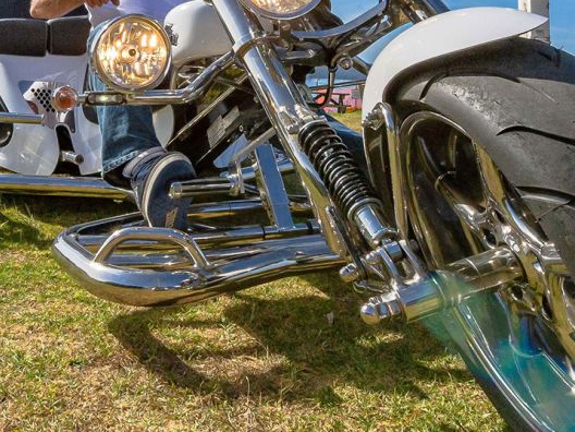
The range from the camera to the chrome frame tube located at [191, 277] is 6.5 ft.
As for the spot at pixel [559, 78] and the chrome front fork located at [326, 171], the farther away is the chrome front fork located at [326, 171].
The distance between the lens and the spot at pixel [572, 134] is 5.0 ft.
